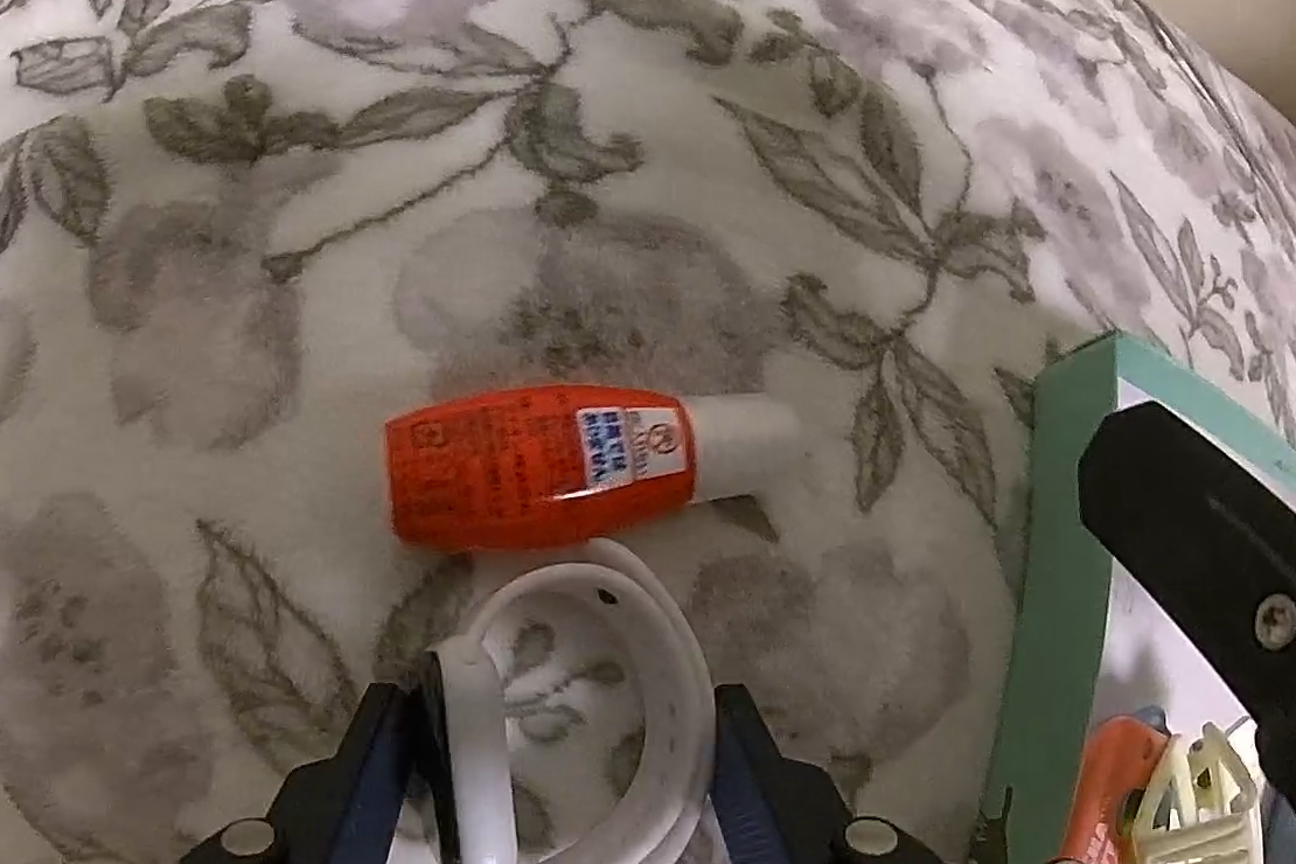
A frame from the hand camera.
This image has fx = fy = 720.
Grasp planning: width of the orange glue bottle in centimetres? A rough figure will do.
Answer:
approx. 2 cm
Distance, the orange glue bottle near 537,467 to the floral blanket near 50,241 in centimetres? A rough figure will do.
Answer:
approx. 11 cm
